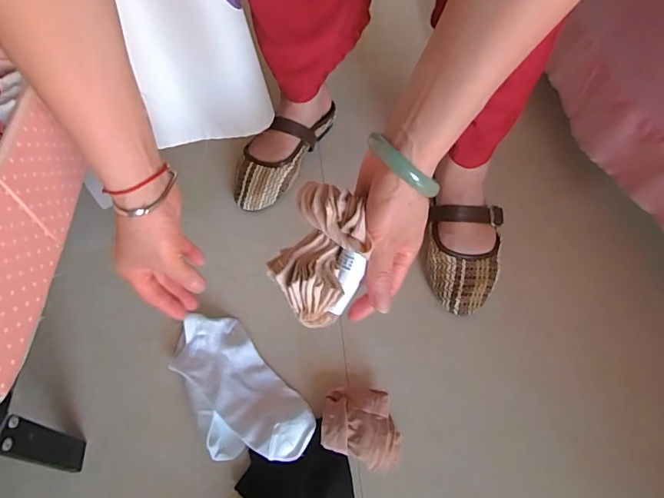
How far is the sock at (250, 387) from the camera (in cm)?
49.4
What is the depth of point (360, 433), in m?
0.45
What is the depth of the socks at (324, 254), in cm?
34.9
